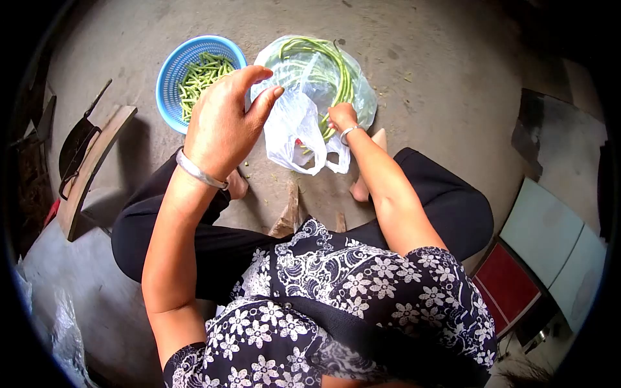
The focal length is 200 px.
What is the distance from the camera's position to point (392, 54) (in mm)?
487

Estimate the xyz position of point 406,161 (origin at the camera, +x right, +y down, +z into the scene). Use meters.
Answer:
(0.245, -0.078, 0.456)

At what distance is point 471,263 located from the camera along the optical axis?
1113 millimetres

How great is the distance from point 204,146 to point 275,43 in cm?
46.7

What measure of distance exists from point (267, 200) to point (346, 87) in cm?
43.6

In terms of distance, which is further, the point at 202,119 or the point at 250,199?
the point at 250,199

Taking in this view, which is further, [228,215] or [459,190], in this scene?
[228,215]

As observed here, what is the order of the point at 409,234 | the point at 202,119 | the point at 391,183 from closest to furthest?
the point at 202,119 → the point at 409,234 → the point at 391,183

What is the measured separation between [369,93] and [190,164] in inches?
20.07

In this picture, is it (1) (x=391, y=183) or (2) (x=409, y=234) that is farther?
(1) (x=391, y=183)

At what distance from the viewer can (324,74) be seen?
464 millimetres

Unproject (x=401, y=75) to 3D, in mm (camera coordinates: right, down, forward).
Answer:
(309, -390, 527)

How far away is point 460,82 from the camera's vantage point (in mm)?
541

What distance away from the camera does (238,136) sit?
15.0 cm

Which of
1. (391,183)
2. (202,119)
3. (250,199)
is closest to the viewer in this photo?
(202,119)

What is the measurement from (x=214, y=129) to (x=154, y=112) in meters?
0.594

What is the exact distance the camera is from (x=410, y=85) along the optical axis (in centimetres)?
55.4

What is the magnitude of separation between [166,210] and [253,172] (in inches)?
18.93

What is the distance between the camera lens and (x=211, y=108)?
5.34 inches

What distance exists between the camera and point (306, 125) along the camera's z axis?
0.430 metres

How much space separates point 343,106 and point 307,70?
0.143m

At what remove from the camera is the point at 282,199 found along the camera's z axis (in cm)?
67.1

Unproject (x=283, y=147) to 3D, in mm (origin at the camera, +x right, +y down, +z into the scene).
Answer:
(-54, -94, 410)
